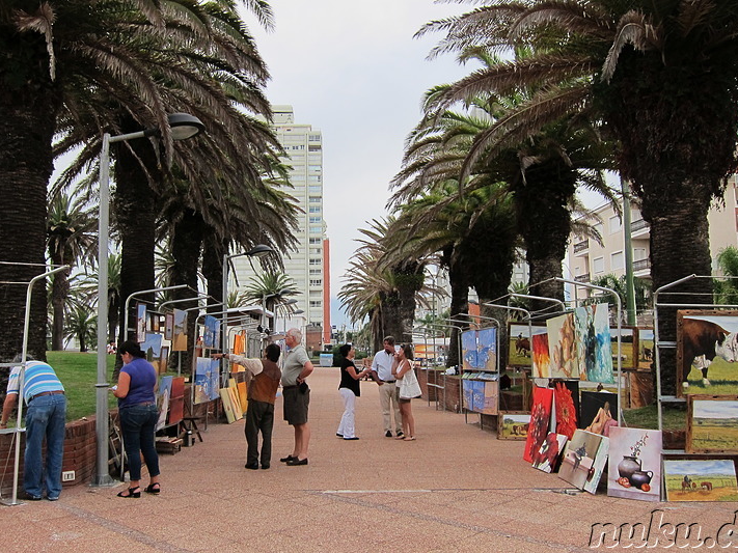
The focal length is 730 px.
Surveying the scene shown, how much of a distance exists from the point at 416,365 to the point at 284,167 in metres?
9.25

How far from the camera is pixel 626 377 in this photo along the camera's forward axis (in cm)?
1321

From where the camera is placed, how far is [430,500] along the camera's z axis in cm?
782

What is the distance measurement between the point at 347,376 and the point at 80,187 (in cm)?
1130

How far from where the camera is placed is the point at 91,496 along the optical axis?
798 cm

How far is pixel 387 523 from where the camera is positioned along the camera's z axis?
678 centimetres

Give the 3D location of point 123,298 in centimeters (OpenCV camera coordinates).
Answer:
(-532, 47, 1575)

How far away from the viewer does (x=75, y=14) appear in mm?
10642

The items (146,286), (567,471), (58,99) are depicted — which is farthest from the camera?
(146,286)

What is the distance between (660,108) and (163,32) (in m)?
7.27

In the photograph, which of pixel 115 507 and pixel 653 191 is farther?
pixel 653 191

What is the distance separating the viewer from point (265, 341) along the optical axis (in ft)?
95.9

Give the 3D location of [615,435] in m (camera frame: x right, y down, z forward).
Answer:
(2.75, 1.78, 8.21)

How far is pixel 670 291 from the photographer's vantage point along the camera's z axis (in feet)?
35.6

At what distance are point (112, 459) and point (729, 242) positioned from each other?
4741 cm

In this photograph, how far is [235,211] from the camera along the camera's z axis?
23.0 metres

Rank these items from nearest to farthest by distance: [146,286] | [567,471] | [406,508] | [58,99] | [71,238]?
[406,508] < [567,471] < [58,99] < [146,286] < [71,238]

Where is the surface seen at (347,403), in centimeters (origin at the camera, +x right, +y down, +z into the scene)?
(-39, 228, 1314)

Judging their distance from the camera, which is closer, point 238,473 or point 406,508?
point 406,508

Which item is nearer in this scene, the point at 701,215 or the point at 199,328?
the point at 701,215

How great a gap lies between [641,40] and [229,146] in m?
7.89

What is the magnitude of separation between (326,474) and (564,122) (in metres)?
10.1

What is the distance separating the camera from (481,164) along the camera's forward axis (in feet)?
56.4
